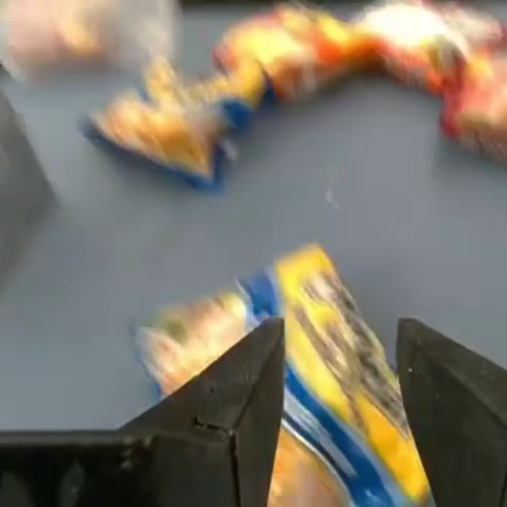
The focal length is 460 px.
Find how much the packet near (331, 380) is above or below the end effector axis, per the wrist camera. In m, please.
Down by 0.059 meters

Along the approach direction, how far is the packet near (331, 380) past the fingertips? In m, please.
0.067 meters

